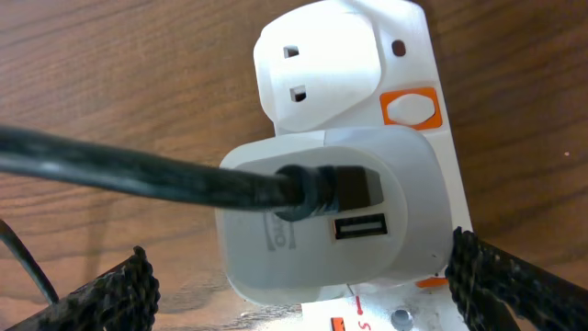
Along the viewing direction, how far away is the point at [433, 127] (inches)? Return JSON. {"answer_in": 4.2}
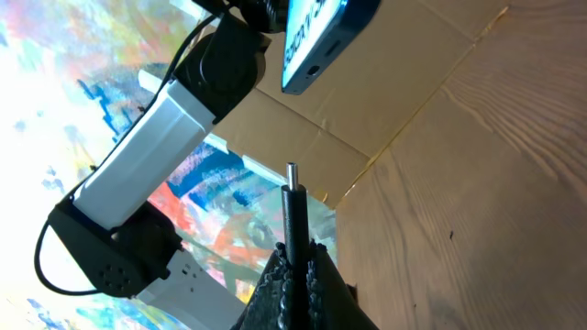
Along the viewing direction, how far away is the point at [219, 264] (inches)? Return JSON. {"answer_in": 46.5}
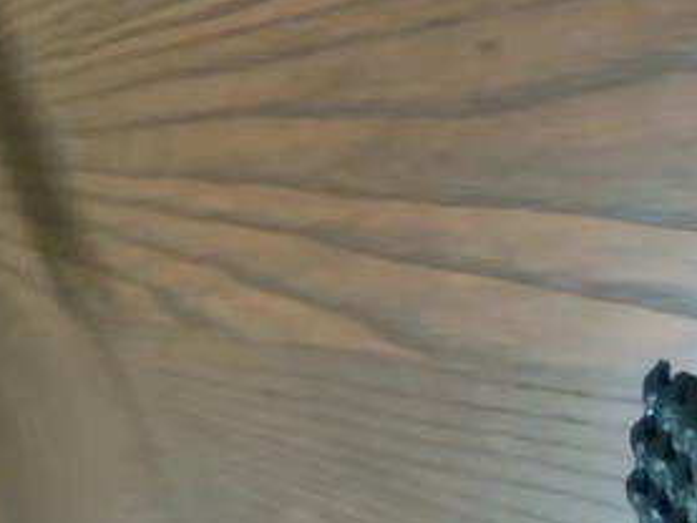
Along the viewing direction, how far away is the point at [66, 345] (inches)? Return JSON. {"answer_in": 12.6}
